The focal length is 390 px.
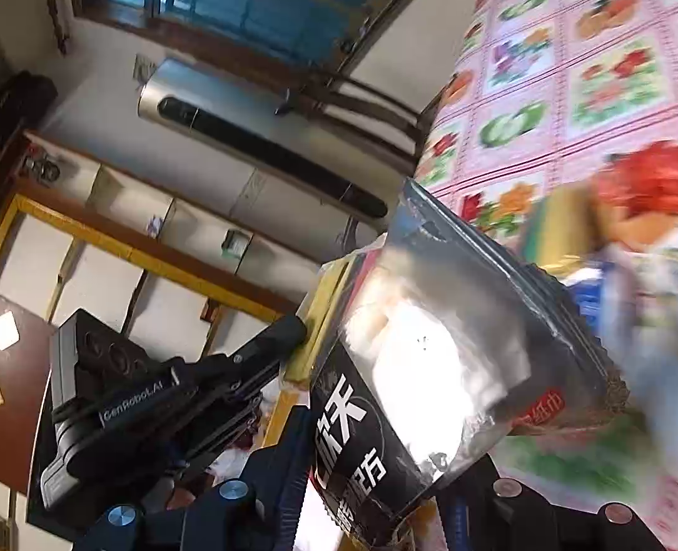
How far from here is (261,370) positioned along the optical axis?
0.685 ft

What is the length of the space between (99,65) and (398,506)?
9.012 feet

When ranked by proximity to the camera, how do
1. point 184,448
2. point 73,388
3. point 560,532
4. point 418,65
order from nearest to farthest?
point 560,532
point 73,388
point 184,448
point 418,65

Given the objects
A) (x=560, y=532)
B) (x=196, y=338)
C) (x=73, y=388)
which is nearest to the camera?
(x=560, y=532)

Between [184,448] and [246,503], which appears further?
[184,448]

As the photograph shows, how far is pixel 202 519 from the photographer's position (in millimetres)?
64

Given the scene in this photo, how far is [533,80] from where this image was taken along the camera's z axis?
320 mm

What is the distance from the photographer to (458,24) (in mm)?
1223

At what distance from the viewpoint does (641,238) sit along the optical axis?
160mm

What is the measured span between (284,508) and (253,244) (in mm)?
2139

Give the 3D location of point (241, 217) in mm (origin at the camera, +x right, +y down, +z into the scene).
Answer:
(-575, -349, 2219)

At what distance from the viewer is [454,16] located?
1.20 meters

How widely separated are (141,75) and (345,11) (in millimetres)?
1231

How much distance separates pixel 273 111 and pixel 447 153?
1726 mm

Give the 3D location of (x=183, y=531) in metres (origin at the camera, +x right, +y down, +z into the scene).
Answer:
(-0.032, 0.050, 0.060)

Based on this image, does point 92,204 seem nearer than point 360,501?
No

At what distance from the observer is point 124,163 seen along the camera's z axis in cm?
195.1

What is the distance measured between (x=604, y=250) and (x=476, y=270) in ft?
0.53

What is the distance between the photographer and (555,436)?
0.16 meters

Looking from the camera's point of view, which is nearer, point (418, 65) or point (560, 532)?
point (560, 532)

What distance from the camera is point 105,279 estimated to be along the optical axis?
188.4cm

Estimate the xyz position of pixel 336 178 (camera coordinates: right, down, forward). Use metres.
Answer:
(-0.019, -0.510, 1.985)
